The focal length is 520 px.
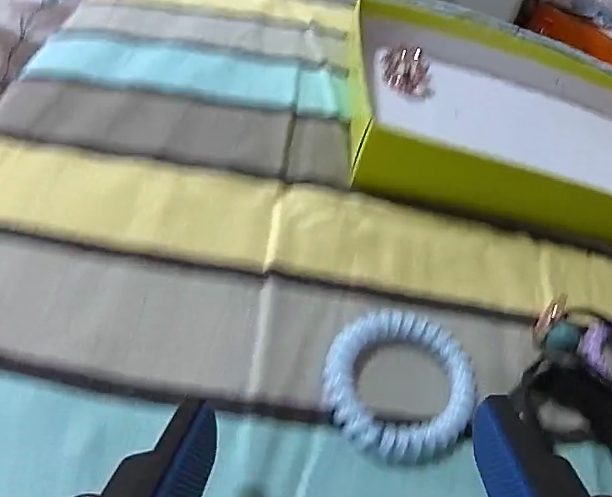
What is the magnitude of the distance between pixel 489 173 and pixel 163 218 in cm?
13.6

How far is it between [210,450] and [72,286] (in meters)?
0.09

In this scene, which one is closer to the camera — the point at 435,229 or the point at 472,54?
the point at 435,229

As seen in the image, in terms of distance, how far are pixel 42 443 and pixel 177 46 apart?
22.5 cm

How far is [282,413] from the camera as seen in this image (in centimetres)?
15.4

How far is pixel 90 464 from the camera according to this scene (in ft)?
0.43

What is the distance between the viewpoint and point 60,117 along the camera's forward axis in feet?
0.73

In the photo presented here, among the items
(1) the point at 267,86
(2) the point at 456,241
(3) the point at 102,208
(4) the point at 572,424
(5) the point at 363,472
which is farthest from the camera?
(1) the point at 267,86

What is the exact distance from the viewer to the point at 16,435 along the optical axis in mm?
131

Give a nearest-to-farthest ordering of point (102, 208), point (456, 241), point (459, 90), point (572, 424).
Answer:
point (572, 424) → point (102, 208) → point (456, 241) → point (459, 90)

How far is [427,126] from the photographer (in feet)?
0.88

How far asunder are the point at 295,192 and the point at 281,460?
112 mm

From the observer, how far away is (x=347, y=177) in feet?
0.75

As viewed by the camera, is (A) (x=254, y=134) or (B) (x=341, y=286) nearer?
(B) (x=341, y=286)

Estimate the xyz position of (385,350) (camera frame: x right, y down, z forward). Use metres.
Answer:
(0.027, 0.035, 0.176)

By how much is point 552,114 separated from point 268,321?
25.4 cm

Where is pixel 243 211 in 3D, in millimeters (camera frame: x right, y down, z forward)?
(-25, -15, 204)

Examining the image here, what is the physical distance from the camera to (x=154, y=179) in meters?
0.21

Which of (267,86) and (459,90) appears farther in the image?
(459,90)

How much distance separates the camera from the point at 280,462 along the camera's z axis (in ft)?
0.47

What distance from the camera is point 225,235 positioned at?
19.5cm

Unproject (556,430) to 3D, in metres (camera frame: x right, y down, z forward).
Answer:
(0.091, 0.066, 0.166)

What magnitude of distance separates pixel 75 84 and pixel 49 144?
0.160ft
